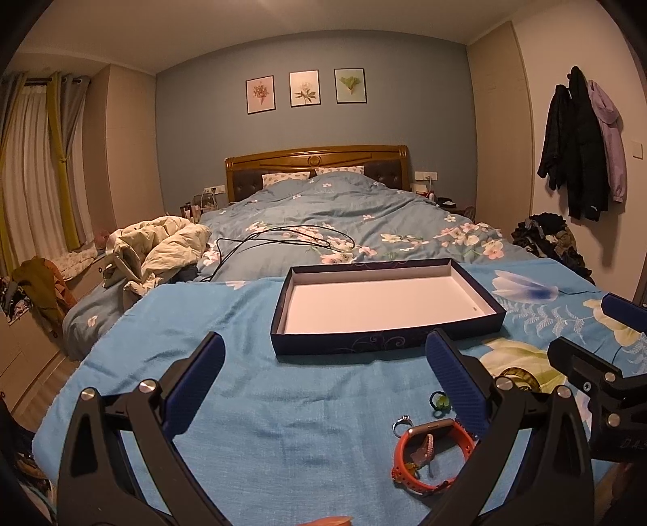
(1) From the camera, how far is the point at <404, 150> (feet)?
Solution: Approximately 7.2 ft
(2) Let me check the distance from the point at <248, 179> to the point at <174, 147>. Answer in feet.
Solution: Approximately 3.6 ft
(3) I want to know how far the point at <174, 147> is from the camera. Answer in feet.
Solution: Approximately 7.4 ft
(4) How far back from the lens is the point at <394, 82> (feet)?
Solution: Approximately 6.5 ft
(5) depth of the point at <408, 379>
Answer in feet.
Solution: Approximately 0.7 ft
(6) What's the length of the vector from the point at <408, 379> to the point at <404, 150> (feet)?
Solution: Approximately 8.0 ft
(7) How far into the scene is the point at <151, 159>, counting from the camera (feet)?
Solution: Approximately 7.1 ft
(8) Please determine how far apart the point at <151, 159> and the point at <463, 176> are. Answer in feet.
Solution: Approximately 11.6 ft
